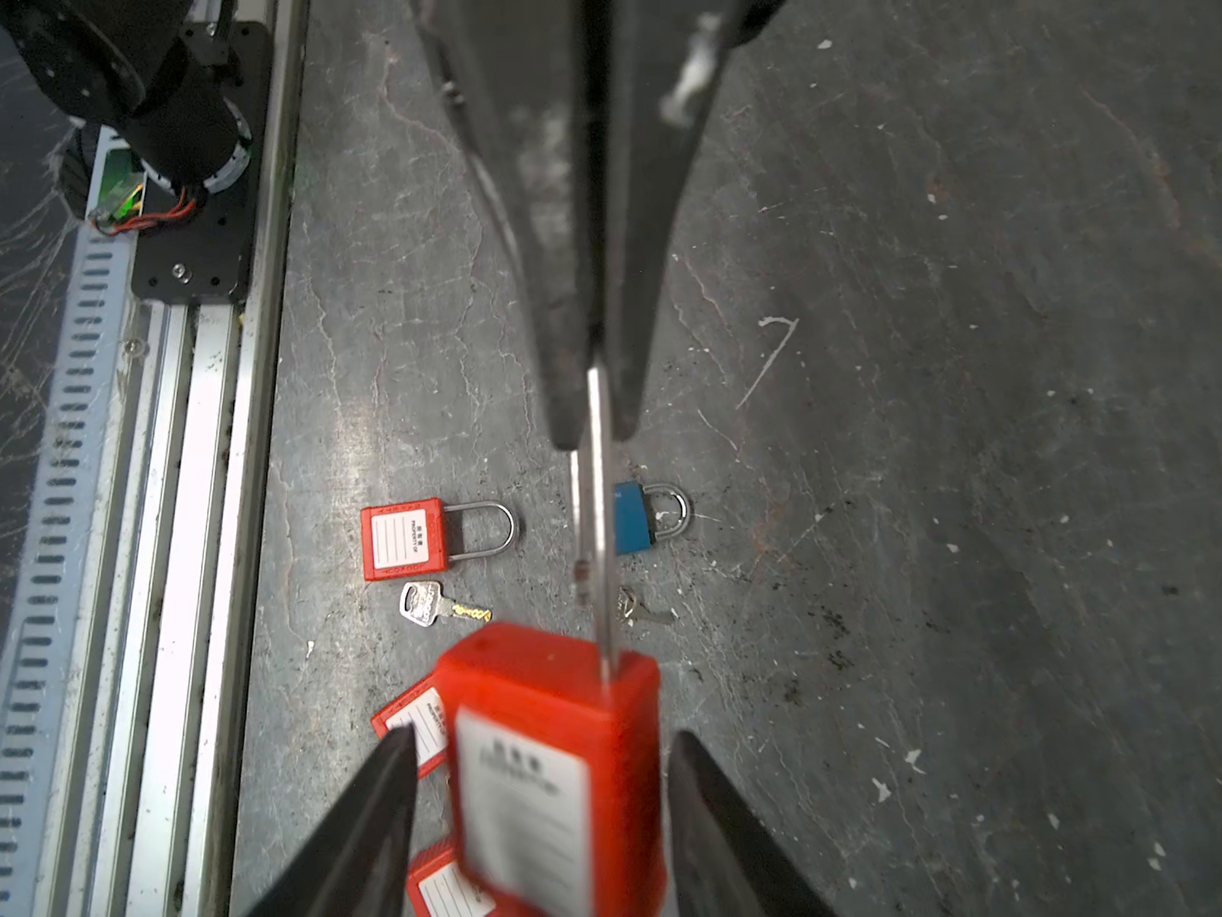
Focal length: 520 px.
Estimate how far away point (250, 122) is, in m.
0.353
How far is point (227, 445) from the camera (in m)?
0.327
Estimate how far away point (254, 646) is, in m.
0.298
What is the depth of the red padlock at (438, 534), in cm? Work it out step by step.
Actual size ≈ 3.8 cm
Edge pixels: (433, 498), (443, 570)
Size in pixels = √((443 - 433)² + (570 - 498)²) = 73 px
Distance = focal length · actual size / size in pixels = 520 · 3.8 / 73 = 27.1 cm
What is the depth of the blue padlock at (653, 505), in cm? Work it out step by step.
Actual size ≈ 3.3 cm
Edge pixels: (653, 484), (653, 543)
Size in pixels = 543 - 484 = 59 px
Distance = focal length · actual size / size in pixels = 520 · 3.3 / 59 = 29.1 cm
